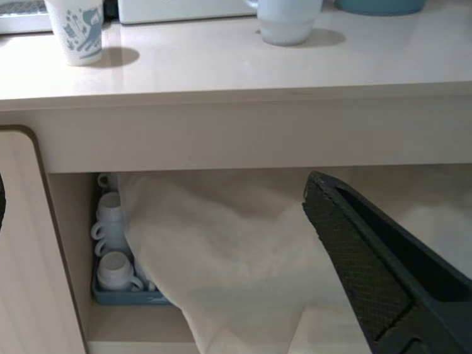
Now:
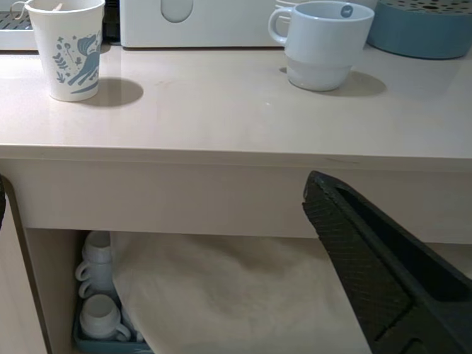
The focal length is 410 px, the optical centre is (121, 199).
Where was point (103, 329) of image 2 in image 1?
[118, 280]
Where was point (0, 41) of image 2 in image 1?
[17, 24]
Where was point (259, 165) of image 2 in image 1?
[235, 102]
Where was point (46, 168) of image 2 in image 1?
[63, 116]
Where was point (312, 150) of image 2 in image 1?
[277, 86]
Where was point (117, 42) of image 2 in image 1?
[116, 19]
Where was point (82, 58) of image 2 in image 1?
[87, 28]
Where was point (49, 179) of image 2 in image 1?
[66, 126]
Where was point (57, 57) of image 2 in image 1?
[67, 27]
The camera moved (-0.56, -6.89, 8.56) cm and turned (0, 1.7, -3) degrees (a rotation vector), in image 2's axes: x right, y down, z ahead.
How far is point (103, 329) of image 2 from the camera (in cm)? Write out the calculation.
Match in image 1: (118, 280)
Lens distortion: small
Corrected for the turn = (118, 280) rotated by (0, -1.7, 3) degrees = (102, 279)
Parallax in y = 279 - 329 = -50 px
Pixels from centre = 279 - 199 = 80 px
Depth = (focal length * move down - pixels from centre * move ahead) / parallax = (410 * (-6.89) - 80 * 8.56) / (-50) = (-2824.9 - 684.8) / (-50) = -3509.7 / (-50) = 70.2 cm
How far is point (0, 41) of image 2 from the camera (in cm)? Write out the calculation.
Match in image 1: (17, 24)
Lens distortion: small
Corrected for the turn = (17, 24) rotated by (0, -1.7, 3) degrees = (13, 17)
Parallax in y = 17 - 41 = -24 px
Pixels from centre = 17 - 199 = -182 px
Depth = (focal length * move down - pixels from centre * move ahead) / parallax = (410 * (-6.89) - (-182) * 8.56) / (-24) = (-2824.9 - (-1557.92)) / (-24) = -1266.98 / (-24) = 52.8 cm
